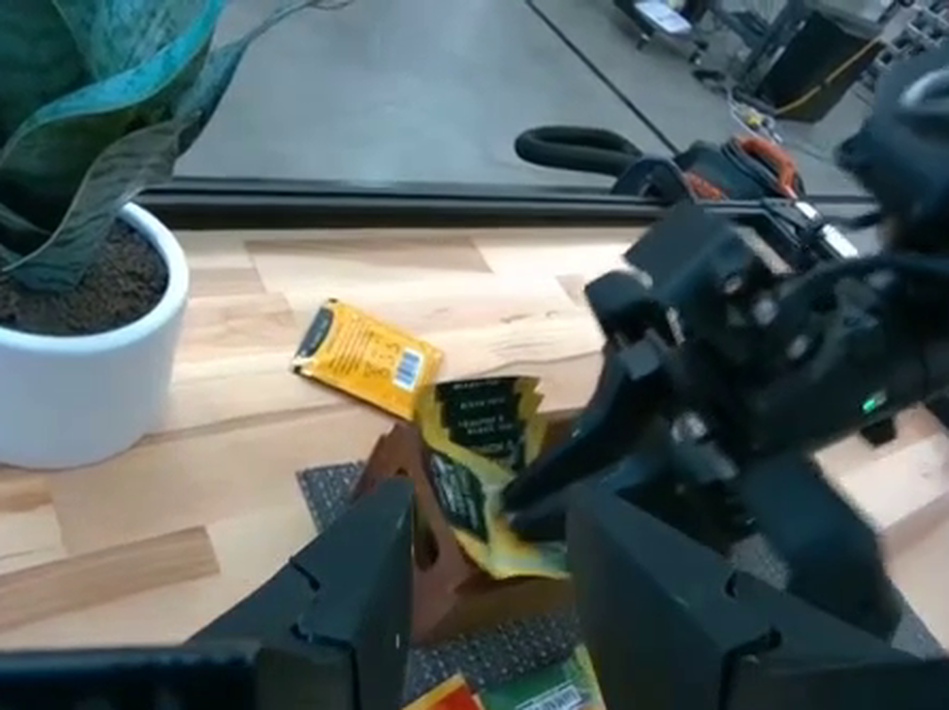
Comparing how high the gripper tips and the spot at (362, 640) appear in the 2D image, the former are higher.
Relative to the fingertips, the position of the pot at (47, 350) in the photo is higher.
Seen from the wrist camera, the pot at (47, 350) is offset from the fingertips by 14.1 cm to the left.
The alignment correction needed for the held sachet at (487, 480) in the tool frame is 1.0 cm to the right and 7.9 cm down.
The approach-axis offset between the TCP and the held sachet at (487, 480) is 16.2 cm.
